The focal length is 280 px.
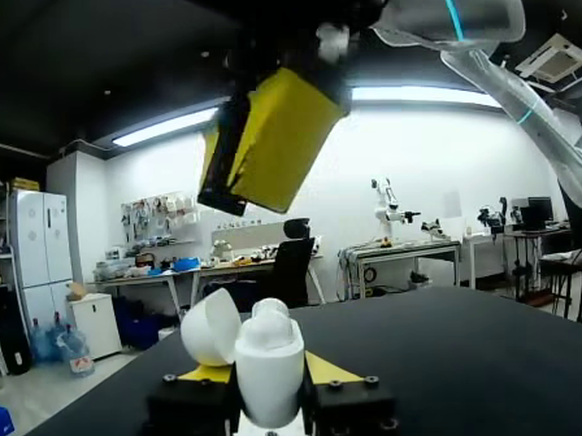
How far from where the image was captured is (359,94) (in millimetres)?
2814

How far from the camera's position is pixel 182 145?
11.053 ft

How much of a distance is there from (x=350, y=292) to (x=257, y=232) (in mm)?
1234

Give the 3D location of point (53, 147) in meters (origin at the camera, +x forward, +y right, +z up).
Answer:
(2.672, -3.256, 1.136)

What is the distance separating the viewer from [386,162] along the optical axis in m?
3.087

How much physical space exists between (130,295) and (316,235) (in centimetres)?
239.1

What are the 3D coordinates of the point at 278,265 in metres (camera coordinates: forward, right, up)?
(2.031, -0.092, -0.354)

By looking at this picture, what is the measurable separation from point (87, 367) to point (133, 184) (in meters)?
2.516

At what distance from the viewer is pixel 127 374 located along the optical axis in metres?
0.297

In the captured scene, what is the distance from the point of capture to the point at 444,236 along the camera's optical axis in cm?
220.6

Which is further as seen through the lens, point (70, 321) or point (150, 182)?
point (150, 182)

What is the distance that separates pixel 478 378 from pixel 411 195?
3.092 m

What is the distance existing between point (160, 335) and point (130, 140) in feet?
7.849

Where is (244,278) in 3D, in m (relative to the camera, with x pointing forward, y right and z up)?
(2.619, -0.452, -0.590)

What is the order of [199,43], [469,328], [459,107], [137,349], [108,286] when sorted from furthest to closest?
1. [459,107]
2. [108,286]
3. [199,43]
4. [137,349]
5. [469,328]

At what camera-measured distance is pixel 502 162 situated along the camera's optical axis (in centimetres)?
295.2

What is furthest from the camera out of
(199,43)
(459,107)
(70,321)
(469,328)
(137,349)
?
(459,107)

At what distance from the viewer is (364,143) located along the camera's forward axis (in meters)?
3.141

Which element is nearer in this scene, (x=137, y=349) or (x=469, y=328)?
(x=469, y=328)

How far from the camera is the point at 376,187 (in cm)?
278.8

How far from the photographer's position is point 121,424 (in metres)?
0.175

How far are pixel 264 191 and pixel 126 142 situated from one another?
3.675m

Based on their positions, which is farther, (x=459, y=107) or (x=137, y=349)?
(x=459, y=107)
